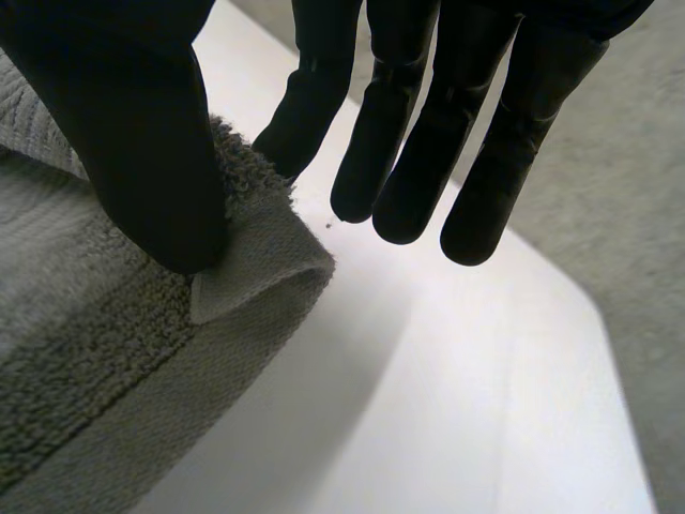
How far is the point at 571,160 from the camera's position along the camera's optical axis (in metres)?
0.50

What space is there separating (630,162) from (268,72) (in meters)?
0.42

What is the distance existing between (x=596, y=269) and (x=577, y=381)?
0.21 m

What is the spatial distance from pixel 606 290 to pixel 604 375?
0.541 feet

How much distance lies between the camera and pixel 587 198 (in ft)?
1.67

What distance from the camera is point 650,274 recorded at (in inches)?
20.08

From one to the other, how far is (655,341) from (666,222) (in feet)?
0.52

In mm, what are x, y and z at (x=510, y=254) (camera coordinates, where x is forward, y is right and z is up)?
(489, 199, -1)

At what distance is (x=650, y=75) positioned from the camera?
0.44 meters

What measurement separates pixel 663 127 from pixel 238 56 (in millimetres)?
467

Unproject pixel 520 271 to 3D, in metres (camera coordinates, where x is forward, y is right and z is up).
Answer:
(0.472, 0.204, -0.020)

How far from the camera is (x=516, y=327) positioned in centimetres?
37.9

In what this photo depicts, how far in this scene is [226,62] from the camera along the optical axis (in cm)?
42.0

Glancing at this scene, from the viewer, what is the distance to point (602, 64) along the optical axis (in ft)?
1.49

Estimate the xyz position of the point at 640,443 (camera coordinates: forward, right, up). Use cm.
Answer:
(59.4, 42.9, -27.1)

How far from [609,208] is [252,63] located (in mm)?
449

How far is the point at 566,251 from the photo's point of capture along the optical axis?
1.767 feet

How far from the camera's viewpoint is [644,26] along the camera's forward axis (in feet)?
1.41
